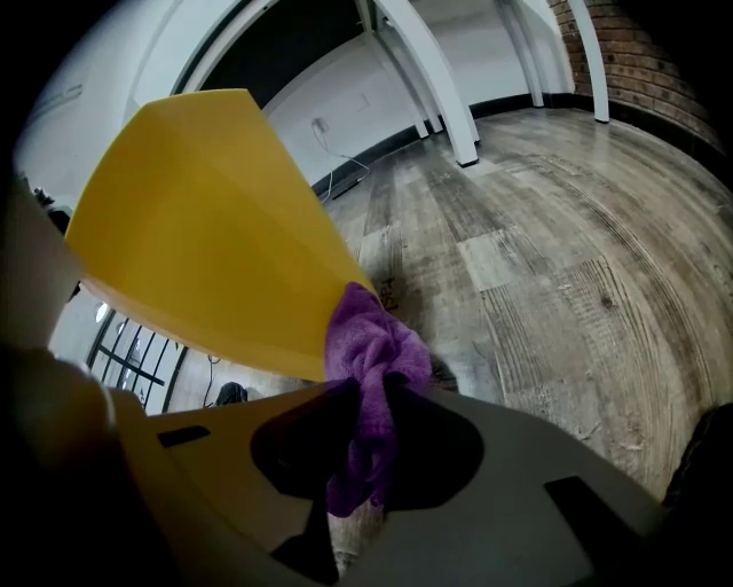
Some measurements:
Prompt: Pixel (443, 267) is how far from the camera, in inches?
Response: Approx. 9.9 inches

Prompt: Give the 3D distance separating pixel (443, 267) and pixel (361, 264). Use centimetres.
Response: Approx. 18.0 centimetres

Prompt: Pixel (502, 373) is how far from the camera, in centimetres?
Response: Approx. 14.0 centimetres

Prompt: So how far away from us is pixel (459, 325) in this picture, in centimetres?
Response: Approx. 19.2 centimetres

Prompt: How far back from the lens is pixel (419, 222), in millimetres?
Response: Approx. 346 millimetres

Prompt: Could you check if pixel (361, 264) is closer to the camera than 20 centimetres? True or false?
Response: False

